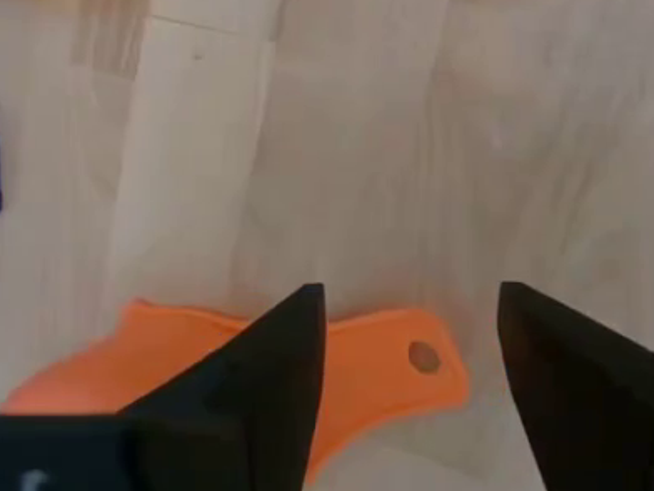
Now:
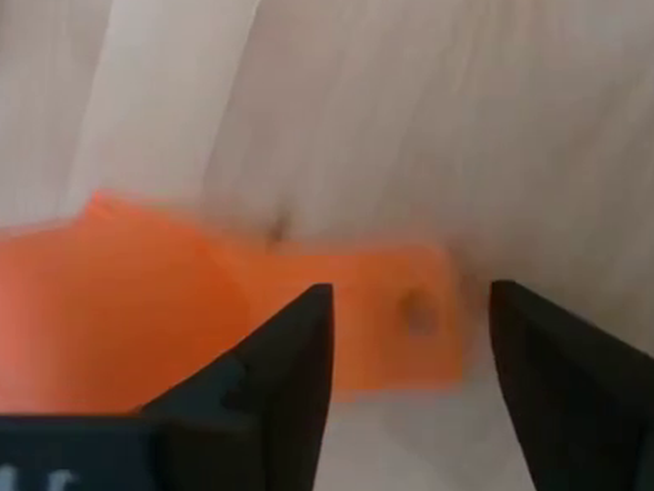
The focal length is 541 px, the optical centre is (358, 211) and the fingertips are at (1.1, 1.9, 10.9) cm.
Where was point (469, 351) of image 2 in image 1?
[469, 386]
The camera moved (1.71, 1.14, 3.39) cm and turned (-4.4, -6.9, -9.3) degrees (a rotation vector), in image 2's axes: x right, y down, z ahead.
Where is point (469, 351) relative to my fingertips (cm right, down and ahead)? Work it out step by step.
Same point in image 1: (469, 386)
Lens distortion: small
With the camera's turn undone = (469, 386) rotated by (4.4, 6.9, 9.3) degrees = (508, 366)
Shift in x = 508 − 469 = 39 px
Pixels from centre = 508 − 358 = 150 px
Depth = (focal length × move right − pixels from centre × move ahead) / shift = (541 × 1.71 − 150 × 3.39) / 39 = (925.11 − 508.5) / 39 = 416.61 / 39 = 10.7 cm
Right of the camera = (x − centre x) × depth / focal length = (469 − 358) × 10.7 / 541 = 2.2 cm
Down from the camera = (y − centre y) × depth / focal length = (351 − 211) × 10.7 / 541 = 2.8 cm
From the fingertips = (right, down, depth) − fingertips = (2.2, 2.8, 10.7) − (1.1, 1.9, 10.9) = (1.1, 0.9, -0.2) cm
Between the fingers? yes
